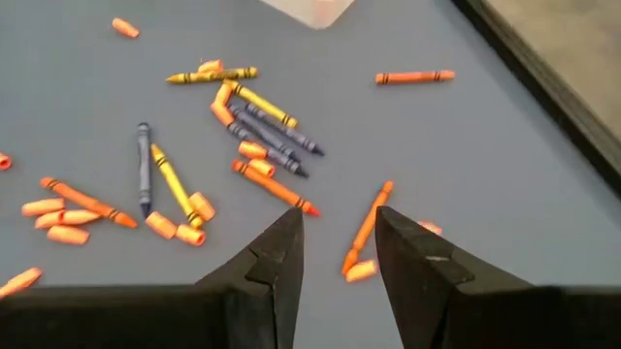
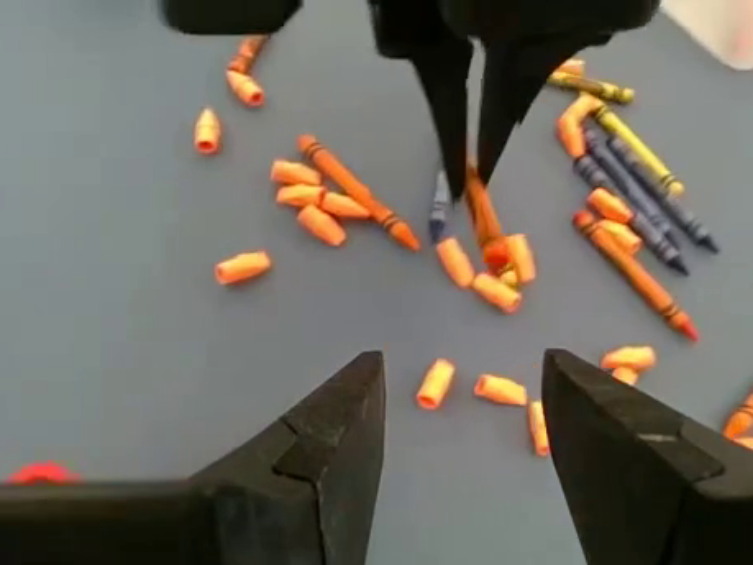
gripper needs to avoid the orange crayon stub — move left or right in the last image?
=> right
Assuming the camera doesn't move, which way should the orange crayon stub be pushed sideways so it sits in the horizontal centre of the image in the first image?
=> right
